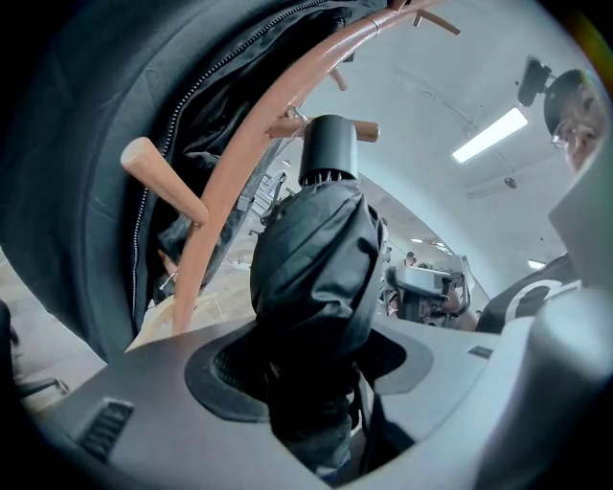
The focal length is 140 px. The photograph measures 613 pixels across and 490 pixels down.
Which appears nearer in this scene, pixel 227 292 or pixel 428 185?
pixel 227 292

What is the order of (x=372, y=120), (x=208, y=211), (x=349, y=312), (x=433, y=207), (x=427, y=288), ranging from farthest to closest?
1. (x=433, y=207)
2. (x=372, y=120)
3. (x=427, y=288)
4. (x=208, y=211)
5. (x=349, y=312)

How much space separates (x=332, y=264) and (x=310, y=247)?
0.048 ft

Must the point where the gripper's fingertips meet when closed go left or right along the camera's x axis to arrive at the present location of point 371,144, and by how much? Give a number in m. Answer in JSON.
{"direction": "right", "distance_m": 1.338}

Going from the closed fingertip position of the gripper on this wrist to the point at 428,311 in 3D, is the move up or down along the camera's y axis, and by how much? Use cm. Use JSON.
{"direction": "down", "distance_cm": 5.1}

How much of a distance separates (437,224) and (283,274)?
3933mm

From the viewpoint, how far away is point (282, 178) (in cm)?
204.0

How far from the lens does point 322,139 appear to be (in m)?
0.104

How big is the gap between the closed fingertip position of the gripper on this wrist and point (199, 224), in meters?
0.132

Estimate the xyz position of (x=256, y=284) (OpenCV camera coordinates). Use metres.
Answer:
(-0.031, 0.024, 0.083)

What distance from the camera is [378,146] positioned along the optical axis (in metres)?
2.511

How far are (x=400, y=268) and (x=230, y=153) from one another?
215 millimetres

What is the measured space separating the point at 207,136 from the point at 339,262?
183 millimetres

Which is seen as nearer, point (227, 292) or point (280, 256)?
point (280, 256)

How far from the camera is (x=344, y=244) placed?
0.075 metres

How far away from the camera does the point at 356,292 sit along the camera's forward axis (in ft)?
0.246

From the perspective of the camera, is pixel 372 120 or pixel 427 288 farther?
pixel 372 120

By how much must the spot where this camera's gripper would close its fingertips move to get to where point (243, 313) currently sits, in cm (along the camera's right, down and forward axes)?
(-53.2, 51.5, 96.4)

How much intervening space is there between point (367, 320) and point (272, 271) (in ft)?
0.191

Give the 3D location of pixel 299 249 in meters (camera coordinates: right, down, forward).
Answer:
(-0.004, 0.002, 0.078)

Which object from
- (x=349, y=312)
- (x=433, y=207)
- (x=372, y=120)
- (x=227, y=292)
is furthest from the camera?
(x=433, y=207)

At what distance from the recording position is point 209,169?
0.122 m

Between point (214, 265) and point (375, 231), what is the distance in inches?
9.22

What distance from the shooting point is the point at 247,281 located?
56.01 inches

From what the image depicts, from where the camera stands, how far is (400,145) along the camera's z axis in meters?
2.275

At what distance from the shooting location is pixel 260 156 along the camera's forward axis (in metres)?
0.121

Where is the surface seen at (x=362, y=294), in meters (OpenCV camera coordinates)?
(0.030, 0.027, 0.074)
